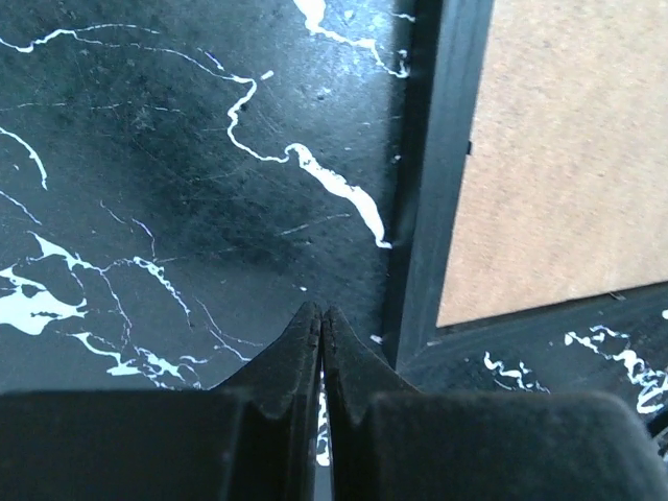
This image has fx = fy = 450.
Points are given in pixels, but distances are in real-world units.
The spot at (310, 331) and the spot at (232, 129): distance? -> 60 mm.
The spot at (115, 74) and the spot at (517, 296): distance? -> 160 mm.
The spot at (586, 434) and the spot at (51, 103): distance? -> 126 mm.
Tell me how far into the scene the spot at (517, 296) sits, measured from the camera. -> 183 mm.
The spot at (51, 103) or the spot at (124, 362): which one is nearer the camera? -> The spot at (51, 103).
Where along the depth axis is the spot at (586, 434), counting from the camera? -> 32 mm.
